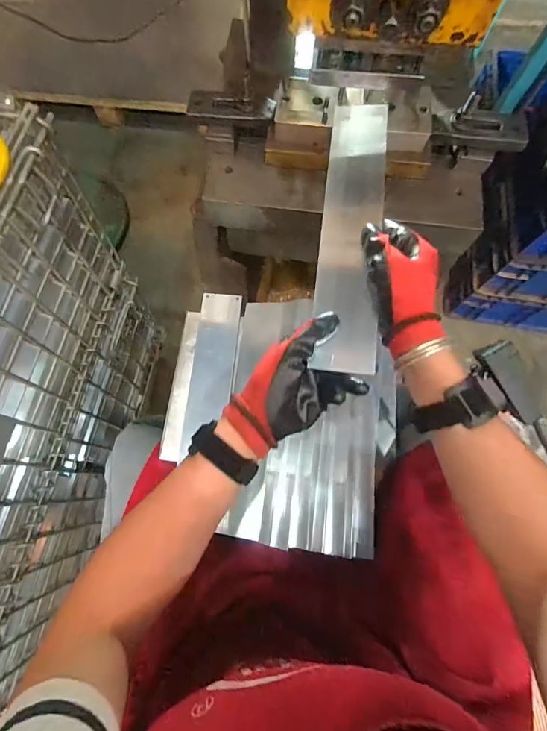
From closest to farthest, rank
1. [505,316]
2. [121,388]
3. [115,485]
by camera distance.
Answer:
1. [115,485]
2. [121,388]
3. [505,316]

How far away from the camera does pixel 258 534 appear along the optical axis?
1.797 ft

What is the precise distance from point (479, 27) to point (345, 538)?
0.527 m

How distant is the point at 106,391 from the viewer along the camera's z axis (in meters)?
0.806

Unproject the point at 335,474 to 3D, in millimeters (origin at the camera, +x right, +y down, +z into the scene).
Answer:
(74, 133, 554)

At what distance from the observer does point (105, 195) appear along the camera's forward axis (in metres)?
1.189

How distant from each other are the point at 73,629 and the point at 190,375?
1.150ft

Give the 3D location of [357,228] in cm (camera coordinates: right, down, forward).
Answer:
(8.6, -14.7, 43.9)

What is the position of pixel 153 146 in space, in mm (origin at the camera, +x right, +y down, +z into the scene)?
(-394, -714, 1265)

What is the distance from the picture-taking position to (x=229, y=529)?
558 mm

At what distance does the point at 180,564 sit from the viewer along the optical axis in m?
0.365

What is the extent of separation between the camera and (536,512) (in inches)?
12.88

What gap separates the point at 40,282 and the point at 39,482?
0.308m

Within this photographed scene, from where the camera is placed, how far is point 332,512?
21.31 inches

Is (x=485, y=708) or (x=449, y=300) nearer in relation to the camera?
(x=485, y=708)

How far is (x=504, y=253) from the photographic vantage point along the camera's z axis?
0.962m

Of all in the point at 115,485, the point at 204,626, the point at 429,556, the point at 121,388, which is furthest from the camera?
the point at 121,388

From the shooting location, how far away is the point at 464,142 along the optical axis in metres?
0.515

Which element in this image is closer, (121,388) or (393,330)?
(393,330)

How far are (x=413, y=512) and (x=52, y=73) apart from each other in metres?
1.503

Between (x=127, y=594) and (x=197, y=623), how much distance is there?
0.153m

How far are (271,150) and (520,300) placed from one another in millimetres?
827

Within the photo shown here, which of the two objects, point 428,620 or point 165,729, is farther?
point 428,620
